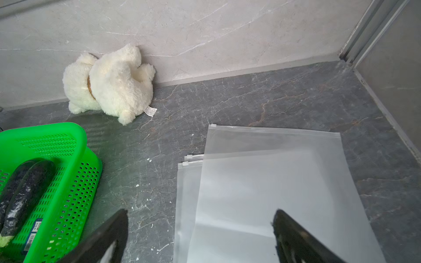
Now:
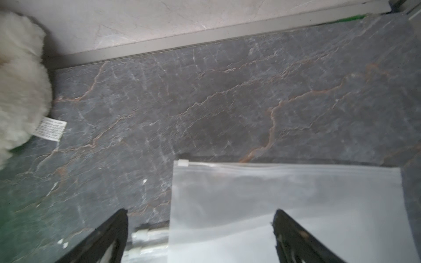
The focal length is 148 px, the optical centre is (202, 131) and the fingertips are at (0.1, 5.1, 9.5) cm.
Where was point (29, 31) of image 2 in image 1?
[152, 70]
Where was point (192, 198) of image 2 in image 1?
[217, 140]
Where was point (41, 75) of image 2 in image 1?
[151, 87]
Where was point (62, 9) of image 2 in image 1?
[166, 62]
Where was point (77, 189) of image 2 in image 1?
[159, 137]
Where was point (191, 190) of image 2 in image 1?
[217, 136]
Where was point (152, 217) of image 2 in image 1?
[195, 151]
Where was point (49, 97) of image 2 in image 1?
[152, 97]
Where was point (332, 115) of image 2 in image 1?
[298, 107]
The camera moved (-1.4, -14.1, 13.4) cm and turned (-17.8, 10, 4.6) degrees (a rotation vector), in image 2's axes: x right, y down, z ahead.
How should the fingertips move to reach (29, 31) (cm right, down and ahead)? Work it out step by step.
In image 1: (152, 70)
Lens distortion: small
Without the rotation = (152, 70) rotated by (17.8, -10, -4.6) degrees = (97, 3)
Shift in x = 97 - 29 = 68 px
Pixels from centre = 97 - 202 = -105 px
Depth = (focal length · move right - pixels from centre · move ahead) / shift = (148 · (-1.4) - (-105) · 13.4) / 68 = (-207.2 - (-1407)) / 68 = 1199.8 / 68 = 17.6 cm
Right of the camera ≈ -20.7 cm
Down from the camera ≈ -11.2 cm
Offset = (right, down, depth) - fingertips = (-20.7, -11.2, 17.6) - (0.1, 5.1, 9.5) = (-20.8, -16.3, 8.1) cm
Between the fingers? no
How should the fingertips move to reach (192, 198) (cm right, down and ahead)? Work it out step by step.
In image 1: (217, 140)
Lens distortion: small
Without the rotation = (217, 140) rotated by (17.8, -10, -4.6) degrees = (190, 93)
Shift in y = 93 - 198 = -105 px
Pixels from centre = 93 - 131 = -38 px
Depth = (focal length · move down - pixels from centre · move ahead) / shift = (148 · (-14.1) - (-38) · 13.4) / (-105) = (-2086.8 - (-509.2)) / (-105) = -1577.6 / (-105) = 15.0 cm
Right of the camera ≈ -1.0 cm
Down from the camera ≈ 6.3 cm
Offset = (right, down, depth) - fingertips = (-1.0, 6.3, 15.0) - (0.1, 5.1, 9.5) = (-1.1, 1.2, 5.5) cm
Between the fingers? no
